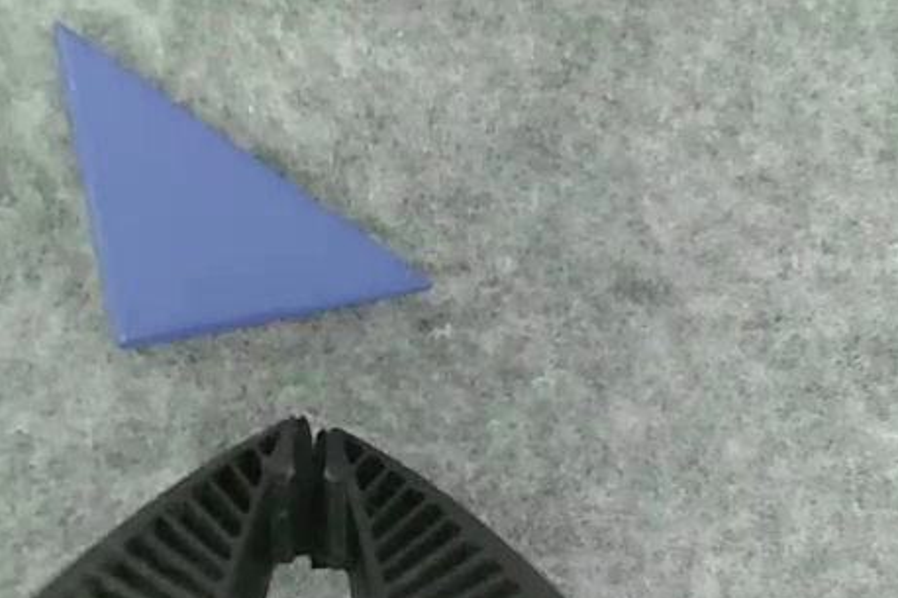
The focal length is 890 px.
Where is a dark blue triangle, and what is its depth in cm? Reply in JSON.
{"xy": [193, 222], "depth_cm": 12.8}
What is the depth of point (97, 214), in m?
0.126
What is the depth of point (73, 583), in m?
0.094
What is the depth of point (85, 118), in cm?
12.6
